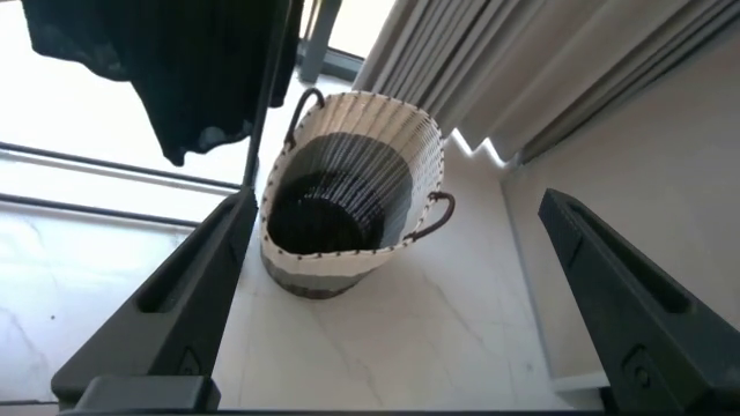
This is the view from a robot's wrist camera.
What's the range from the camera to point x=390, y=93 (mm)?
1564
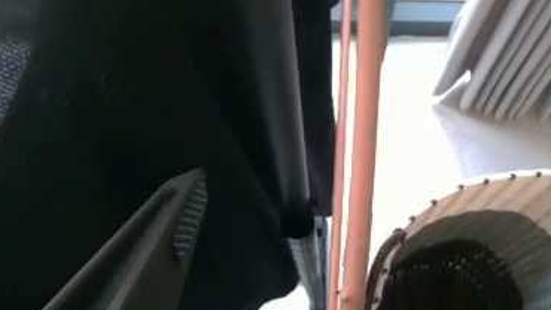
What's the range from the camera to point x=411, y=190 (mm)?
1348
